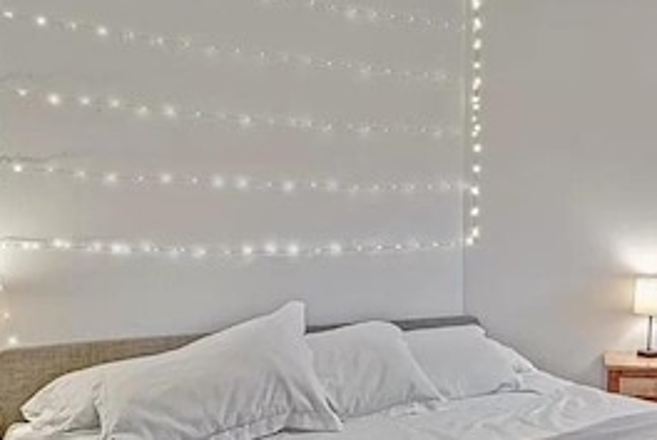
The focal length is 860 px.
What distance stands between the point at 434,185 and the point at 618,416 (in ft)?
5.34

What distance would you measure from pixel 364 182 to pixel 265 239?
0.56 meters

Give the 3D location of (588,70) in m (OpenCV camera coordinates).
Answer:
(1.27, -0.73, 4.04)

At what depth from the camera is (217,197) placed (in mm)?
3551

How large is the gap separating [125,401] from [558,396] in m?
1.55

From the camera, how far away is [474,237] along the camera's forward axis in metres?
4.20

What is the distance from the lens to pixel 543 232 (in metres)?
4.10

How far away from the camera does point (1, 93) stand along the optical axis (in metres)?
3.18

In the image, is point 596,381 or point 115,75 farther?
point 596,381

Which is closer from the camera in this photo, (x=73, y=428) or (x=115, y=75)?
(x=73, y=428)

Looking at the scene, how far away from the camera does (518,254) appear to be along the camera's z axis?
4.14 meters

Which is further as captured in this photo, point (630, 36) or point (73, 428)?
point (630, 36)

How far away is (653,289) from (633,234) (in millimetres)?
327

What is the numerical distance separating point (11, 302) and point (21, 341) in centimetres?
14

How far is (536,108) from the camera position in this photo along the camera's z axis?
4.12 m

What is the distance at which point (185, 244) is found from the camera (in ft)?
11.4

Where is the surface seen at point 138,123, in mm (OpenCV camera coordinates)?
(-691, -362, 3405)

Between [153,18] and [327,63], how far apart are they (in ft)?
2.50

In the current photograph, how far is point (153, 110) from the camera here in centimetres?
343

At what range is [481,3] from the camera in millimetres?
4184

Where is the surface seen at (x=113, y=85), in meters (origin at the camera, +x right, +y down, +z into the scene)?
(-0.77, -0.49, 3.36)

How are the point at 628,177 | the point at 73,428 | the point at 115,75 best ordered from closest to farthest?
the point at 73,428, the point at 115,75, the point at 628,177

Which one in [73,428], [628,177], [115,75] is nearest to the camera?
[73,428]
